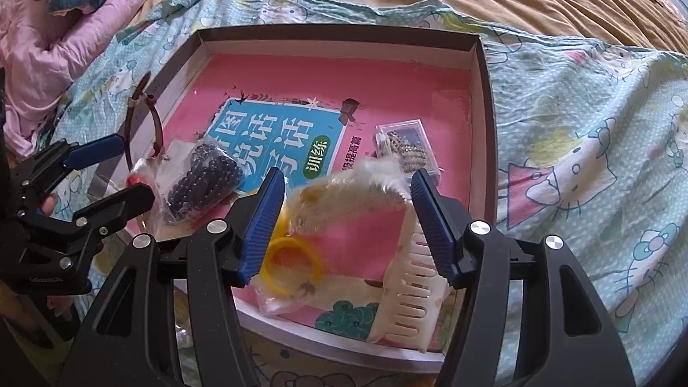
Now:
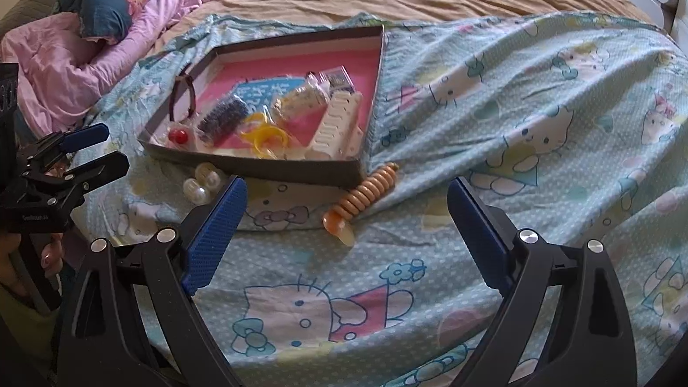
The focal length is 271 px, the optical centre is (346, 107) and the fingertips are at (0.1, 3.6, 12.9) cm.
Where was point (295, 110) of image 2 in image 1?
[337, 214]
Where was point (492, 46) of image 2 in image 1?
[617, 102]
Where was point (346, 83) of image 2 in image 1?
[427, 158]
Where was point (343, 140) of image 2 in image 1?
[440, 312]
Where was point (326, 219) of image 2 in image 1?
out of view
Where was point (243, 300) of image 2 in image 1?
out of view
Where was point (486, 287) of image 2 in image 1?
out of view
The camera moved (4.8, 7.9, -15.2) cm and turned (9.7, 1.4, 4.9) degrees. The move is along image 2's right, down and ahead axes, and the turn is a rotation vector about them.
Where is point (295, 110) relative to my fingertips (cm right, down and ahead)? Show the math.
Match in image 1: (337, 214)
Lens distortion: small
With the camera's turn undone = (337, 214) rotated by (-9.7, -1.4, -4.9) degrees = (341, 272)
Shift in y = 272 − 110 = 162 px
Pixels from centre = 272 − 107 = 165 px
Depth = (focal length × move down − pixels from centre × move ahead) / shift = (271 × 7.9 − 165 × (-15.2)) / 162 = (2140.9 − (-2508)) / 162 = 4648.9 / 162 = 28.7 cm
Right of the camera ≈ -5.6 cm
Down from the camera ≈ 0.3 cm
From the fingertips = (right, down, depth) − fingertips = (-5.6, 0.3, 28.7) − (0.1, 3.6, 12.9) = (-5.7, -3.3, 15.8) cm
Would closing now pinch that exact spot? no
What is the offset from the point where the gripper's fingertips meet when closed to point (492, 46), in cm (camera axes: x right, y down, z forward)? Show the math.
Match in image 1: (617, 102)
Lens distortion: too large to triangulate
Depth ≈ 29.3 cm
Right of the camera ≈ 18.0 cm
Down from the camera ≈ -7.5 cm
From the fingertips = (right, down, depth) − fingertips = (18.0, -7.5, 29.3) − (0.1, 3.6, 12.9) = (17.9, -11.1, 16.4) cm
Would closing now pinch that exact spot? no
